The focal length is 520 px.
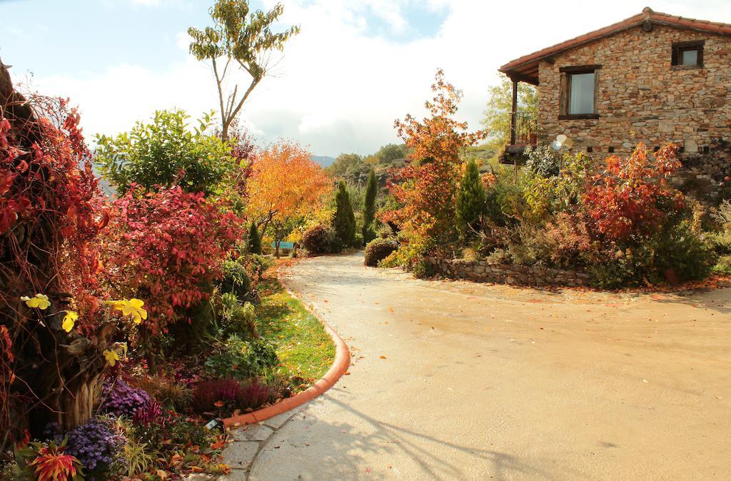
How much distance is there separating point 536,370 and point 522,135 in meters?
15.7

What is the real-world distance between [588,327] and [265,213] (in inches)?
660

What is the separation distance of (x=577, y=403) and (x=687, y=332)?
13.0 ft

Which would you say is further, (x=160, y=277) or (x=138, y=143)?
(x=138, y=143)

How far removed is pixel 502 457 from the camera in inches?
163

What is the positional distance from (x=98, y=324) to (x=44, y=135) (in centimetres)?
132

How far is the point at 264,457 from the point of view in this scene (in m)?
4.25

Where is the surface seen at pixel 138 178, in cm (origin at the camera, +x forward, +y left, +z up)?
(743, 326, 89)

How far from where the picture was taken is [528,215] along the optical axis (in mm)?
13969

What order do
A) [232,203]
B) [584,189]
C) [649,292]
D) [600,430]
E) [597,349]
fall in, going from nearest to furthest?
[600,430], [597,349], [232,203], [649,292], [584,189]

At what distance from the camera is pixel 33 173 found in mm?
3285

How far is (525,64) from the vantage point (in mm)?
19219

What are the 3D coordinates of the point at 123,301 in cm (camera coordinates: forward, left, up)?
(341, 159, -40)

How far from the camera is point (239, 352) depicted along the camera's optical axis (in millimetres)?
6516

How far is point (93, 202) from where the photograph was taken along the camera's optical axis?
11.9 ft

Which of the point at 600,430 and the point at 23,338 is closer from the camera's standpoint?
the point at 23,338

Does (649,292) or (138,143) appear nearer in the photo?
(138,143)

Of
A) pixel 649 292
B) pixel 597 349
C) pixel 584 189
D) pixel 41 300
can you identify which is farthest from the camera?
pixel 584 189

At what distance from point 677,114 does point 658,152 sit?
6354 mm

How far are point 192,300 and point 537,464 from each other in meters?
4.28

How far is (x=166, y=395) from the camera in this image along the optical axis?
495 centimetres

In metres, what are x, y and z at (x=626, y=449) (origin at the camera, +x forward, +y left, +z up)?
(4.23, -2.13, -1.70)

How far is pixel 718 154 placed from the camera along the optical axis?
1677 cm
